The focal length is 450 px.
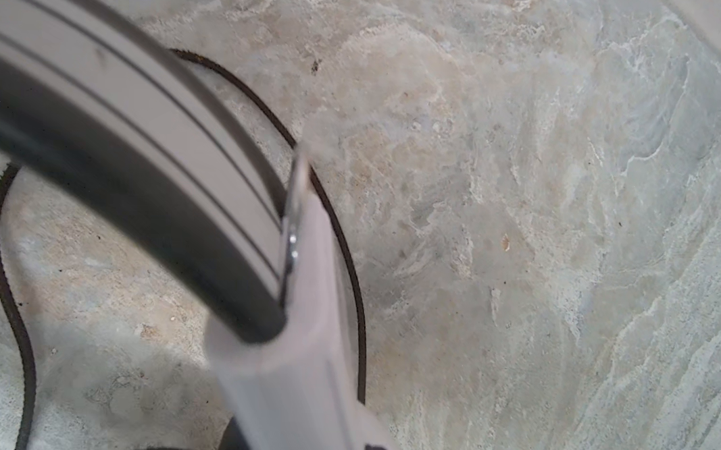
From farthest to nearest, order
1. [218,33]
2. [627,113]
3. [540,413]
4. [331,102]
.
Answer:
[627,113] → [540,413] → [331,102] → [218,33]

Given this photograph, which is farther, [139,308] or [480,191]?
[480,191]

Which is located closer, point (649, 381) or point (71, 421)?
point (71, 421)

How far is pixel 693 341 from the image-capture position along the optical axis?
0.415 meters

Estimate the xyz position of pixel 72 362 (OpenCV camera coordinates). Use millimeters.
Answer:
(-136, 60, 210)

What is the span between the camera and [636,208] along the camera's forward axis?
404mm

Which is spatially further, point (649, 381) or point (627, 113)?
point (627, 113)

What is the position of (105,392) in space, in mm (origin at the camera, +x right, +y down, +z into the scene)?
(-122, 75, 215)

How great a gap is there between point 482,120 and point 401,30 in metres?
0.086

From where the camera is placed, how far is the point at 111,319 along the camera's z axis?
0.219m

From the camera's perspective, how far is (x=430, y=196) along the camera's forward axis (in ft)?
1.019

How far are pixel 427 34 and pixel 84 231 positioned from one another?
249mm

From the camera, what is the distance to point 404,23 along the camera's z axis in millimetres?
319

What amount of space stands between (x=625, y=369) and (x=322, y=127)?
30.0 centimetres

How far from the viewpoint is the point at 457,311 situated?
0.309m

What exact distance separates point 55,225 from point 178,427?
11.0 cm

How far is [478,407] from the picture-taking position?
30.7 centimetres

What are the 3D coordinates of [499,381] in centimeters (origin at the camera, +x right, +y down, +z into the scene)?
(9.4, 10.1, 31.7)

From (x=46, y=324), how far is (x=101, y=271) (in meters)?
0.031

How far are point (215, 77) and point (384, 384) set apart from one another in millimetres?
196

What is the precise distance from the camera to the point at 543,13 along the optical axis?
0.383 m

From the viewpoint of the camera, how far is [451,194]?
1.045ft

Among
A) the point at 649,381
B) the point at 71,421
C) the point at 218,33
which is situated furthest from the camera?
the point at 649,381
